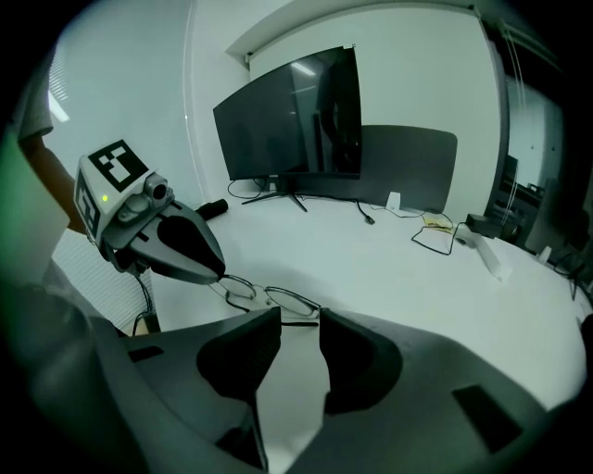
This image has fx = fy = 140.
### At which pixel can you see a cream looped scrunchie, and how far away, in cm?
Not in view.

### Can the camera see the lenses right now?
Yes.

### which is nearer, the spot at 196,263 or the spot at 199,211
The spot at 196,263.

